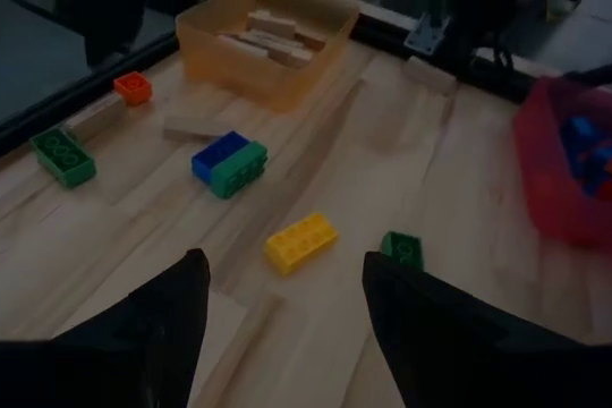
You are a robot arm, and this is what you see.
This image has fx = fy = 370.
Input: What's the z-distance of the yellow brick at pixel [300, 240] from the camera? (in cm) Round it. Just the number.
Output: 33
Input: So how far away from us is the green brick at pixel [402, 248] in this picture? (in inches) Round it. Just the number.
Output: 13
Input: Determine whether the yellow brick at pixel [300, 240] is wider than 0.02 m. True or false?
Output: true
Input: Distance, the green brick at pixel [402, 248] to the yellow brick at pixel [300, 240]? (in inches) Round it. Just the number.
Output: 4
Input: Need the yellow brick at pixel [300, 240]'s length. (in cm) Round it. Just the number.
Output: 7
